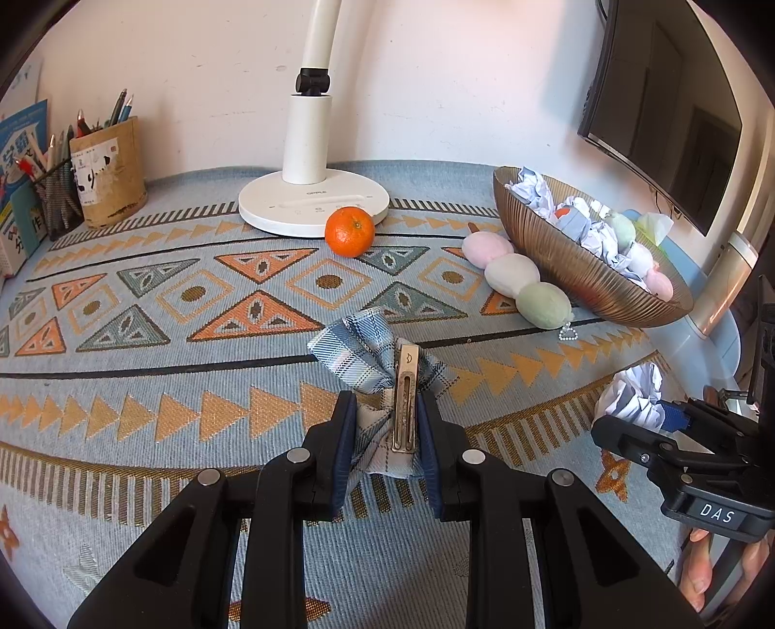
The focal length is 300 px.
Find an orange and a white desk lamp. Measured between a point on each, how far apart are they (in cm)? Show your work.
Orange: at (350, 231), depth ≈ 21.1 cm
White desk lamp: at (313, 203), depth ≈ 25.8 cm
Gap across the image ≈ 6.1 cm
Depth gap = 25.8 - 21.1 = 4.7 cm
Total distance = √(gap across the image² + depth gap²) = √(6.1² + 4.7²) = 7.7 cm
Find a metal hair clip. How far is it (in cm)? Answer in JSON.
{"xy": [376, 358], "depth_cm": 13.1}
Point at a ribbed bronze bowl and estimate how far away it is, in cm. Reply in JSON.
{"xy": [577, 271], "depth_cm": 18.7}
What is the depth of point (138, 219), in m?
0.24
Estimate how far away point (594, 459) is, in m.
0.14
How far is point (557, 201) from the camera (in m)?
0.35
